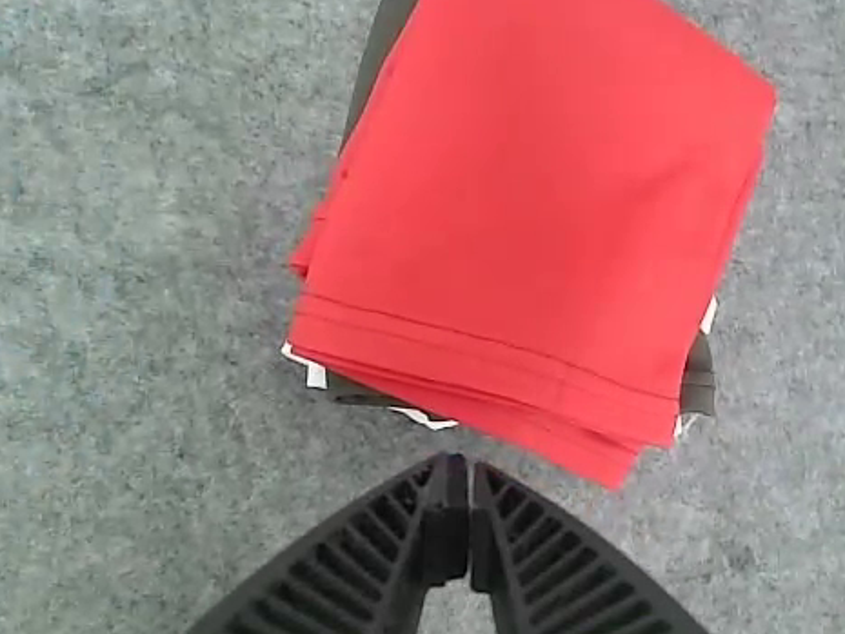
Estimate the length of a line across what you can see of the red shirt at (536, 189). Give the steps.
True size ≈ 15.0 cm
Edges: (352, 130), (730, 253)
Apparent size = √((730 − 352)² + (253 − 130)²) = 398 px
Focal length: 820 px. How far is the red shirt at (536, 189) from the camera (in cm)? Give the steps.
Depth = focal length × true size ÷ apparent size = 820 × 15.0 ÷ 398 = 30.9 cm
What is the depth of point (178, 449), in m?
0.294
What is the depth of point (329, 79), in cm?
32.9
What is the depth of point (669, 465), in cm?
36.2
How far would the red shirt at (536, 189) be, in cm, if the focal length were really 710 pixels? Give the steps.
Depth = focal length × true size ÷ apparent size = 710 × 15.0 ÷ 398 = 26.8 cm
